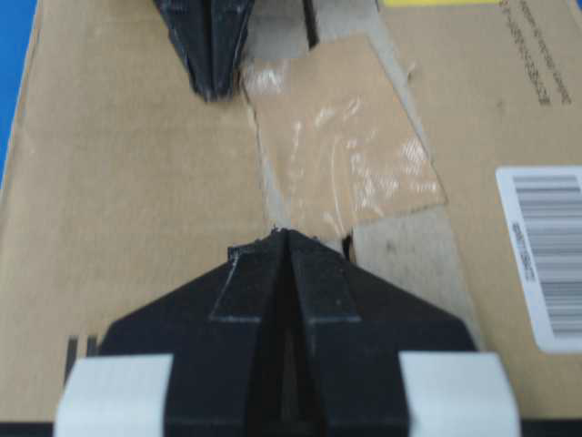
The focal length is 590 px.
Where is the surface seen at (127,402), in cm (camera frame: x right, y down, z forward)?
(-2.1, 2.3, 7.8)

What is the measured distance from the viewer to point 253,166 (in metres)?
0.19

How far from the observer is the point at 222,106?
19.8 cm

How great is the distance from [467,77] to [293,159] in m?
0.07

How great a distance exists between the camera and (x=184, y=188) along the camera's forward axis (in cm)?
18.4

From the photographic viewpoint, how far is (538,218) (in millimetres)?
179

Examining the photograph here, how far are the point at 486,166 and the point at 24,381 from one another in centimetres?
14.9

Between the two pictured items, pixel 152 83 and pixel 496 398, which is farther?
pixel 152 83

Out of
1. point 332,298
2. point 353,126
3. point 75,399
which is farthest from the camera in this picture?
point 353,126

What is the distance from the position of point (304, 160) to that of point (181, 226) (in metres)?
0.04

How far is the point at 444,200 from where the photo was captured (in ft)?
0.59

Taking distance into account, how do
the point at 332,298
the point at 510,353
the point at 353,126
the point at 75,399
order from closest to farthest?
the point at 75,399 < the point at 332,298 < the point at 510,353 < the point at 353,126

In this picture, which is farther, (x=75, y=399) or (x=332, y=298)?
(x=332, y=298)

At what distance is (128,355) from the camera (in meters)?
0.09

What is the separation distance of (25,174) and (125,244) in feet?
0.15

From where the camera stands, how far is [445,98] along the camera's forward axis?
198 millimetres

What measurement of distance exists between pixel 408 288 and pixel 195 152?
3.14 inches

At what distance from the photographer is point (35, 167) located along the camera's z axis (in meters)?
0.19

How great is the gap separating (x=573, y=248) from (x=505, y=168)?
32mm

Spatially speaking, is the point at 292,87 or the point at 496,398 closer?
the point at 496,398

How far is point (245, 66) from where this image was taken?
0.668 feet

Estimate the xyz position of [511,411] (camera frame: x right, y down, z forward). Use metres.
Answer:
(0.030, 0.025, 0.080)

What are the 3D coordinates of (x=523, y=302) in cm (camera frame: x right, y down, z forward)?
(6.6, 2.1, 16.6)
